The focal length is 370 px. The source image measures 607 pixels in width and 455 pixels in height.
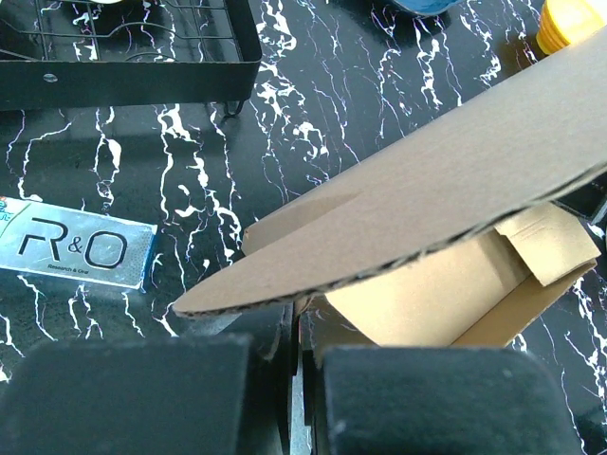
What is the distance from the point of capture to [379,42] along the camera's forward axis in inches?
18.11

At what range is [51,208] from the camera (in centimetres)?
24.6

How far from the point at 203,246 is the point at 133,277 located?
0.070 m

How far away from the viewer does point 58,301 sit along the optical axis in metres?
0.264

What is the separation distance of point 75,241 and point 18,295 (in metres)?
0.062

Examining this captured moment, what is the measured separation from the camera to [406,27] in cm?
48.7

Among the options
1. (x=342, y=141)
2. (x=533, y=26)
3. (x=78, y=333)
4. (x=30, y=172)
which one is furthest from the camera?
(x=533, y=26)

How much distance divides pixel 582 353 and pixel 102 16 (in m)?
0.617

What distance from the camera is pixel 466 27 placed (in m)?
0.533

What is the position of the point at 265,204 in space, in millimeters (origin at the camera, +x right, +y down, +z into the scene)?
(-37, -25, 342)

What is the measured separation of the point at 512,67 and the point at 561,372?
423 millimetres

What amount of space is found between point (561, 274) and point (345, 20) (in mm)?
371

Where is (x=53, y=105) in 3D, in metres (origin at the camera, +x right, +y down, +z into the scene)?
(-0.188, -0.094, 0.273)

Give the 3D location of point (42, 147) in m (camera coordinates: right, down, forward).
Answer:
(-0.209, -0.066, 0.290)

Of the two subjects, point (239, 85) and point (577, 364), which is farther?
point (577, 364)

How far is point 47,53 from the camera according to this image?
315 millimetres

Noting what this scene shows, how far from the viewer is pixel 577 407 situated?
1.293 ft

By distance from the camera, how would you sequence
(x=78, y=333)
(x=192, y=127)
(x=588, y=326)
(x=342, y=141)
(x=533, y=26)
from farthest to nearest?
(x=533, y=26)
(x=588, y=326)
(x=342, y=141)
(x=192, y=127)
(x=78, y=333)

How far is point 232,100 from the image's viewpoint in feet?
1.076

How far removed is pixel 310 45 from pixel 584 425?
511 mm

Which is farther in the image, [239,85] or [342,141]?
[342,141]

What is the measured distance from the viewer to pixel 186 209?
0.315m
